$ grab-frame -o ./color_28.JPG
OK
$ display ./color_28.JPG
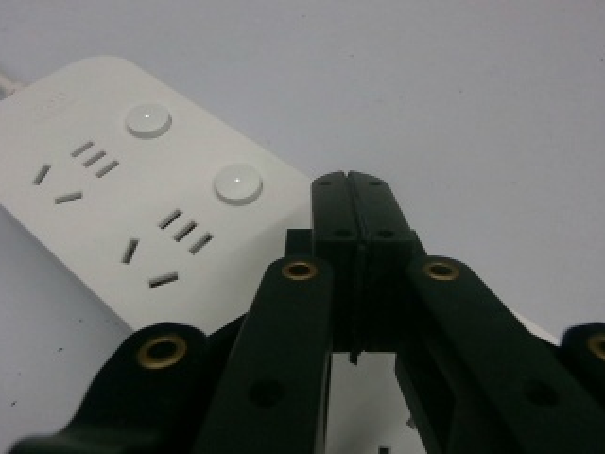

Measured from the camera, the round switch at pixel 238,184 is 5 inches away.
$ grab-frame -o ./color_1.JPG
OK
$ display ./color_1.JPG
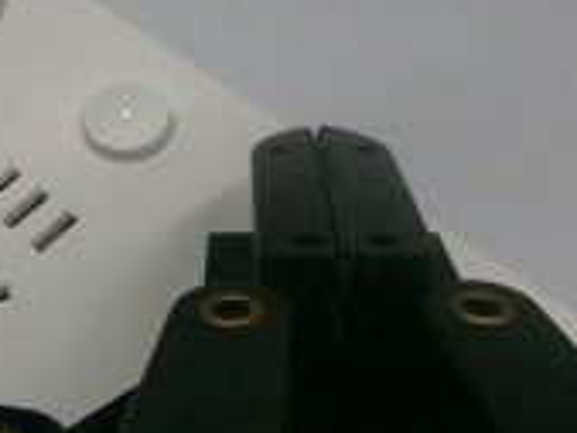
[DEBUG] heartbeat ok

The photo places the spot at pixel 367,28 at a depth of 7 inches.
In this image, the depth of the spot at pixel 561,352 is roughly 3 inches.
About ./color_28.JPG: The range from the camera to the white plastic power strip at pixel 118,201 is 5 inches.
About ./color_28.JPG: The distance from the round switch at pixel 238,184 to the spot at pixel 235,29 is 6 inches.
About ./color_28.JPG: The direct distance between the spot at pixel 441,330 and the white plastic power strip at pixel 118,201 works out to 4 inches.
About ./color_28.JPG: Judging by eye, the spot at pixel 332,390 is 4 inches from the camera.
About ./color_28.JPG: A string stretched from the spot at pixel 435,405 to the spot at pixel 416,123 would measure 6 inches.
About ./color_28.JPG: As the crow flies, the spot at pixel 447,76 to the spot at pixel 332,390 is 7 inches.
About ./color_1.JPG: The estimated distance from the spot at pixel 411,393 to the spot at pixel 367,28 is 5 inches.
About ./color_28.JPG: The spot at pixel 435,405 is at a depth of 3 inches.
